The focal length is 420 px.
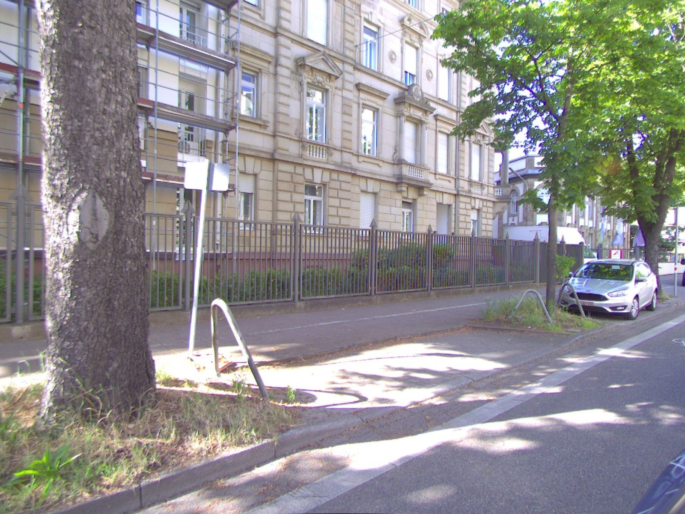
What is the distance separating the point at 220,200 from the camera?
1478cm

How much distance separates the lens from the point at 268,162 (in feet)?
52.6

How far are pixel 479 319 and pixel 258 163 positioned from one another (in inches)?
393

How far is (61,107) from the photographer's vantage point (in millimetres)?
2909

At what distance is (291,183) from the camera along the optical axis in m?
16.5

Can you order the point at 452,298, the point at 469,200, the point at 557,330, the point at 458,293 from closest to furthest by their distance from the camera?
the point at 557,330, the point at 452,298, the point at 458,293, the point at 469,200

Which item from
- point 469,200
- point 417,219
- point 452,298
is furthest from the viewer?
point 469,200

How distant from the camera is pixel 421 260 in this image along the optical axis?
14555mm

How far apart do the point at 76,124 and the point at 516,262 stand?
657 inches

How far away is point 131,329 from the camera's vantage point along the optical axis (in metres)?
7.07

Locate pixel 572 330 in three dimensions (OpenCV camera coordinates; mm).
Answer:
(4549, 1390, 8427)

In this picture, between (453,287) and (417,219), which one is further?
(417,219)

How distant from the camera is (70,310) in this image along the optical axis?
2.97 meters

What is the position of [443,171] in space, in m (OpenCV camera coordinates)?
(5.61, -4.56, 23.47)

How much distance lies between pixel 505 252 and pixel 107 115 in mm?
15573

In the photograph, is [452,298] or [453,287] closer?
[452,298]

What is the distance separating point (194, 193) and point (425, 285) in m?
8.53

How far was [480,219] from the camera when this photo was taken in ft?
86.3

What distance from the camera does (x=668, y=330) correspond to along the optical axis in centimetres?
906

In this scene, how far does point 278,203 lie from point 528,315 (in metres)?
10.0

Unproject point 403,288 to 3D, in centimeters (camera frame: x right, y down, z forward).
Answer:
(186, 92, 1307)

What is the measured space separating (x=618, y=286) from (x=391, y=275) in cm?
578

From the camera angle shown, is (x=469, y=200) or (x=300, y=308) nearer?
(x=300, y=308)
